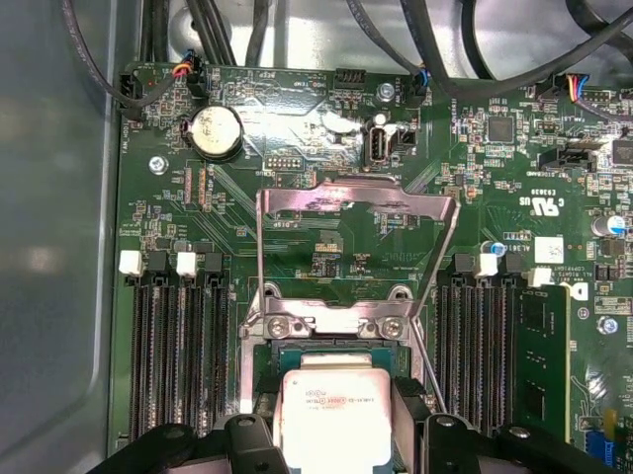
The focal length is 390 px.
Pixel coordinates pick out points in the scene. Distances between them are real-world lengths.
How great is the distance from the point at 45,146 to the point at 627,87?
251mm

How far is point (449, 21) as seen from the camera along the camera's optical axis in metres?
0.186

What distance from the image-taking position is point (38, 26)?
0.364 ft

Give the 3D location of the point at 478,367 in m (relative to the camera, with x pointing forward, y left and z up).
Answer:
(0.165, -0.069, -0.053)

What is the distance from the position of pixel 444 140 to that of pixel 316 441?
0.135 metres

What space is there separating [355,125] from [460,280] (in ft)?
0.257

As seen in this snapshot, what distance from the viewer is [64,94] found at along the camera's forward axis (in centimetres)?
12.5

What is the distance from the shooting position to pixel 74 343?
0.136m

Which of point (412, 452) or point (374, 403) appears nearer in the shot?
point (412, 452)

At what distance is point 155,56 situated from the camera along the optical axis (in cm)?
17.8

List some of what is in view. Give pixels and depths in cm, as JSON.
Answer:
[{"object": "cpu", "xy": [331, 415], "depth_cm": 14.7}]

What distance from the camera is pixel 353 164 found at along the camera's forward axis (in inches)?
6.61

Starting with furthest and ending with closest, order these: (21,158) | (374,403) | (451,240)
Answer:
1. (451,240)
2. (374,403)
3. (21,158)

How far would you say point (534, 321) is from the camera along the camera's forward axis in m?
0.152

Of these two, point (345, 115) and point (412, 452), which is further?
point (345, 115)

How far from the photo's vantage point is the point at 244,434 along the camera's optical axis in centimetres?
9.9

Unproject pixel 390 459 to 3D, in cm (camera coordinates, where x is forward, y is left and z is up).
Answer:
(15.3, -3.0, -8.5)

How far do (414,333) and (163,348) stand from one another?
10.3 centimetres
